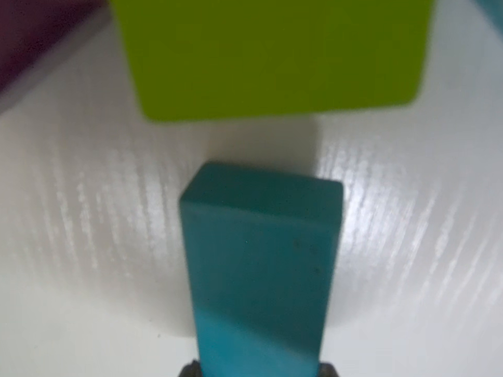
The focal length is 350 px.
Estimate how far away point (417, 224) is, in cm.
8.4
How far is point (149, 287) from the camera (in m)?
0.091
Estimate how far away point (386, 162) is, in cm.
7.4
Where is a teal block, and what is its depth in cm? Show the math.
Pixel: (247, 353)
Opposite edges: (192, 306), (323, 327)
Apparent span = √((323 − 192)² + (327 − 306)²) = 133 px
Actual span ≈ 2.8 cm
Depth = focal length × actual span ÷ apparent span = 350 × 2.8 ÷ 133 = 7.4 cm
